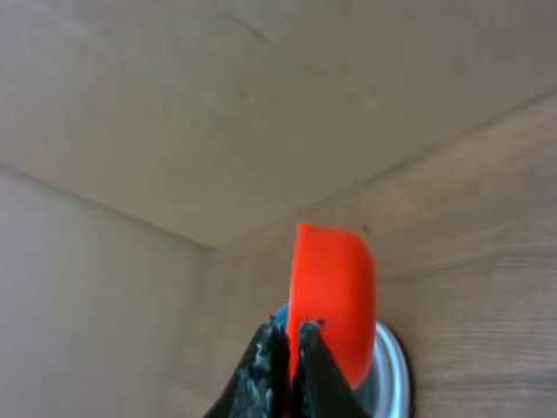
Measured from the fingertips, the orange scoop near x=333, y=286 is 2.5 cm away.
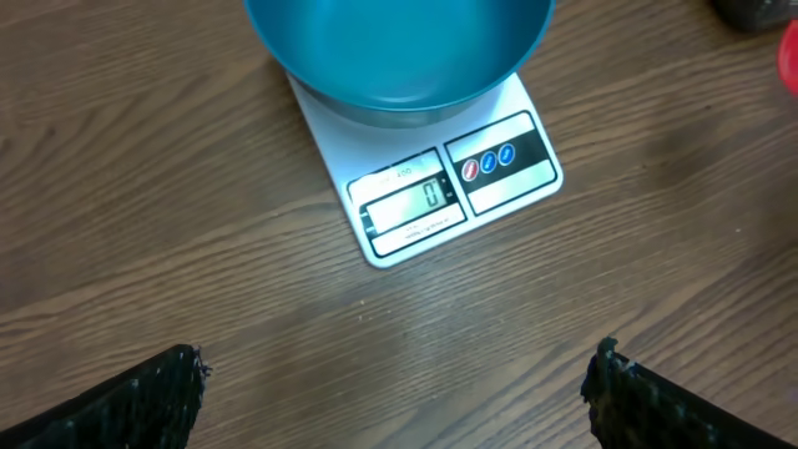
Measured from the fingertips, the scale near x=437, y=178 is 19.6 cm away.
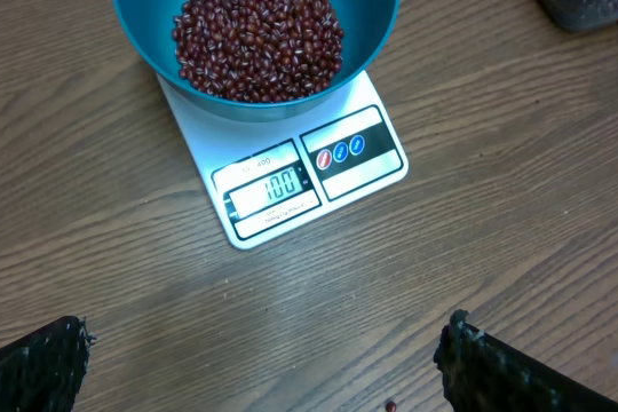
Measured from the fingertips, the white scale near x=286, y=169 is 19.7 cm away.
